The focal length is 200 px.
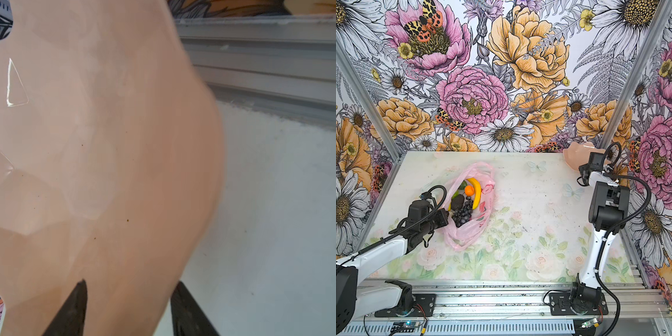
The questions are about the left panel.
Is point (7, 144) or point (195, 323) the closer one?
point (195, 323)

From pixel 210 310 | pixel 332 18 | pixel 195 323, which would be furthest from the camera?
pixel 332 18

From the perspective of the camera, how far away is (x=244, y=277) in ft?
0.363

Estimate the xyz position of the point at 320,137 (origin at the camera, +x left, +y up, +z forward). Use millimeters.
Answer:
(-65, 12, 104)

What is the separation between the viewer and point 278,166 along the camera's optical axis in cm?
10.9

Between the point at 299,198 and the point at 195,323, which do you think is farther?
the point at 299,198

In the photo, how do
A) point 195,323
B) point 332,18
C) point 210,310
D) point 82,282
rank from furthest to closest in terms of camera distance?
point 332,18 > point 210,310 > point 82,282 > point 195,323

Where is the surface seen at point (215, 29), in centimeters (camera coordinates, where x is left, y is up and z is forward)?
(-3.7, 10.7, 18.2)

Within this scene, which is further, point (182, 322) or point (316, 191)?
point (316, 191)

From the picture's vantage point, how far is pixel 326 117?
0.106m

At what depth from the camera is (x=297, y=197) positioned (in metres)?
0.105

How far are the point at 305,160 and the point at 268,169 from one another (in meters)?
0.014

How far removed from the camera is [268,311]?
0.345 ft

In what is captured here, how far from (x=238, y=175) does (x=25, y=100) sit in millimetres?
180

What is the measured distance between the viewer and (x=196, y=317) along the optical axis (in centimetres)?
7.0

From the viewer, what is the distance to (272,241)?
10.7cm

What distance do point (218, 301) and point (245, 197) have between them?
0.057 meters

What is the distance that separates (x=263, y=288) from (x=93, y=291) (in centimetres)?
9.6

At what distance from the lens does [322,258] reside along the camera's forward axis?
9.9 centimetres

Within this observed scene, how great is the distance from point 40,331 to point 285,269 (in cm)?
14.7

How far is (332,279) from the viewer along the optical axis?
3.82 inches

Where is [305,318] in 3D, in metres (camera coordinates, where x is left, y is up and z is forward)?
(-0.060, -0.064, 0.099)

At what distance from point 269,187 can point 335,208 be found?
24mm
